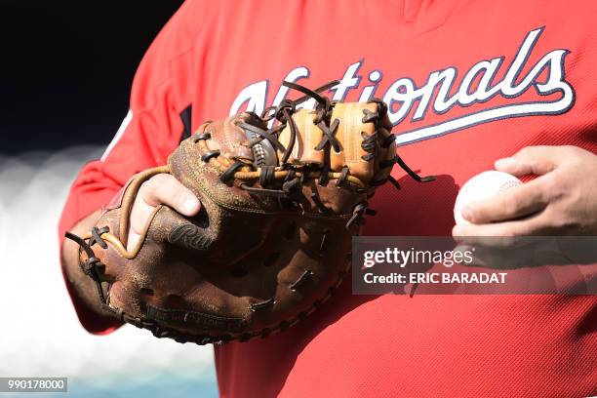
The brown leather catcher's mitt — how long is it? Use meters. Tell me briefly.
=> It comes to about 0.32 m.
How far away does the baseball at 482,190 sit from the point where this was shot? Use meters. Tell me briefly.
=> 1.22 m.
